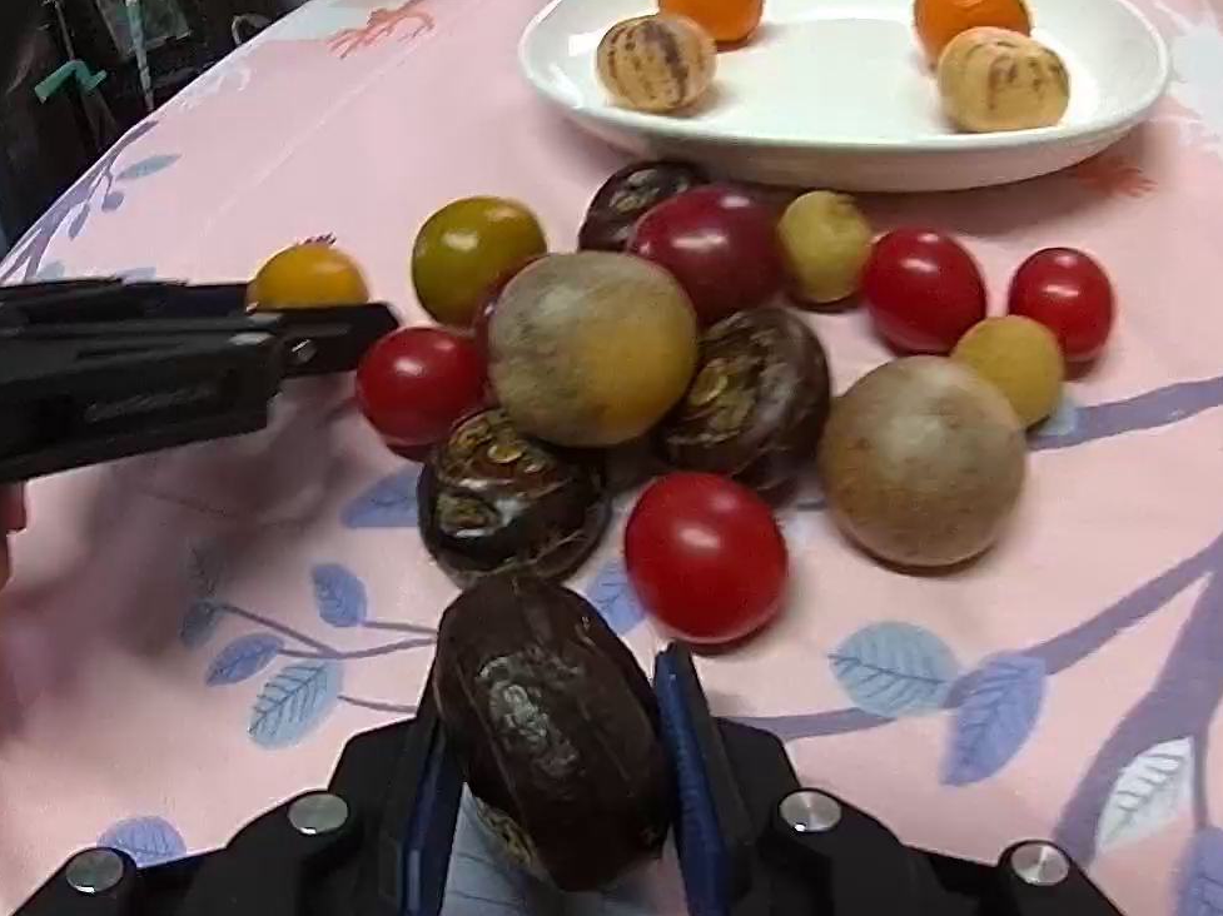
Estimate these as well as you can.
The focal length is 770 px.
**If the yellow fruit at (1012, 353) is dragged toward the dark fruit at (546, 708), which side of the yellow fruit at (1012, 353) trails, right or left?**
Right.

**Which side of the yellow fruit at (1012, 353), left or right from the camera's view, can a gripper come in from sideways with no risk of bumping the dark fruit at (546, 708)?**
Right.

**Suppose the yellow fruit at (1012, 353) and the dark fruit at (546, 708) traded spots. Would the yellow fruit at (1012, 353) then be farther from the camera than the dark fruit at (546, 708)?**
No.

